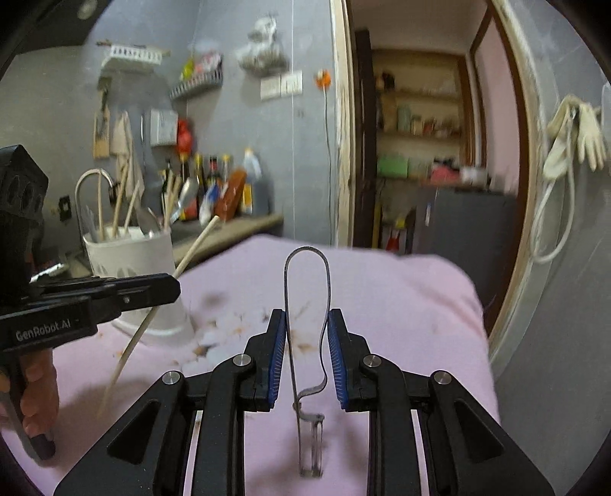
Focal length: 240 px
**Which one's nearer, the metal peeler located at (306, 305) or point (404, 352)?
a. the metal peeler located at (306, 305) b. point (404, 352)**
b. point (404, 352)

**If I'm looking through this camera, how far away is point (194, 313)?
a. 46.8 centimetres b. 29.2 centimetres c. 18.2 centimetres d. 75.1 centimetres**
b. 29.2 centimetres

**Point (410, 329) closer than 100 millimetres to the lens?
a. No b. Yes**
a. No

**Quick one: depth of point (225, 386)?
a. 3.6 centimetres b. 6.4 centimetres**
b. 6.4 centimetres

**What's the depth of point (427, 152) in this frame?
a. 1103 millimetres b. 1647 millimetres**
b. 1647 millimetres

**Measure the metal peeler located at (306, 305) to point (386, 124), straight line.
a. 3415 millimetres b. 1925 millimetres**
b. 1925 millimetres

